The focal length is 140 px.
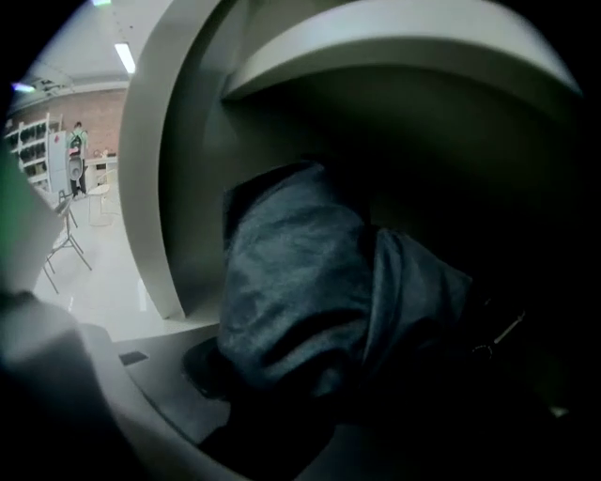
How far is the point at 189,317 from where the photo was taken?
0.377 ft

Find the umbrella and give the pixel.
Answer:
(300, 291)

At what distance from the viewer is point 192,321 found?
0.12 metres

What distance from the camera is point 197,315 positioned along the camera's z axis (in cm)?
11.7
